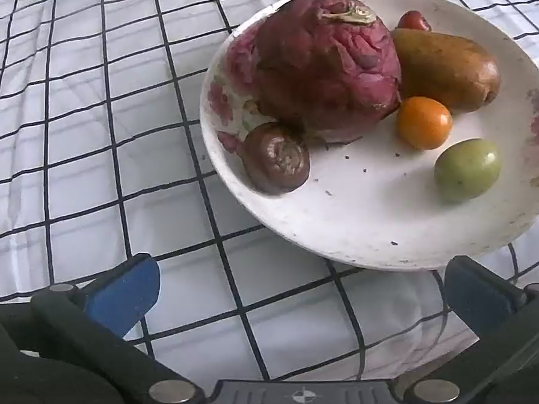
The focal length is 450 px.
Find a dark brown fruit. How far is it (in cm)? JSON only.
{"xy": [278, 157], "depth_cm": 21.1}
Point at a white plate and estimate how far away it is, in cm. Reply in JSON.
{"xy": [499, 231], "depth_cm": 19.7}
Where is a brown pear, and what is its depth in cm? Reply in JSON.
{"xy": [448, 69], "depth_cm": 23.4}
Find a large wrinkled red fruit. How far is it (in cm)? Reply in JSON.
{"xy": [328, 66], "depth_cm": 19.6}
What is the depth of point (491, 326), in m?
0.10
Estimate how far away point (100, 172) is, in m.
0.24
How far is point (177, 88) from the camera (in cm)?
27.9
